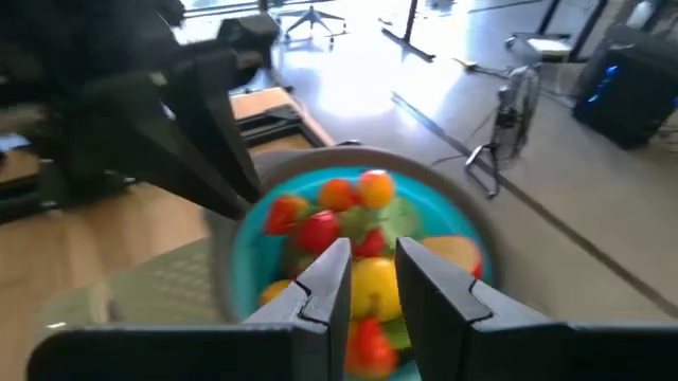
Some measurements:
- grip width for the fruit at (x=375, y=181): 3 cm.
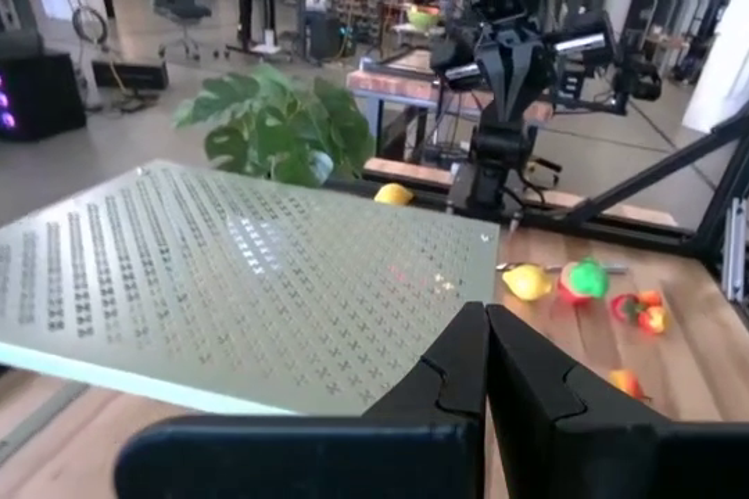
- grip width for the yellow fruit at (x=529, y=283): 5 cm.
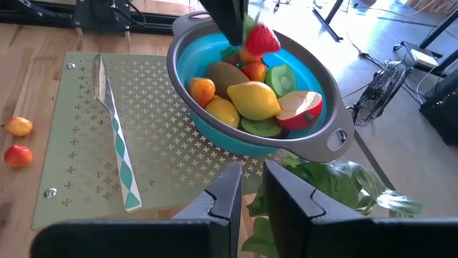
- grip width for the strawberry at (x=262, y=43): 3 cm.
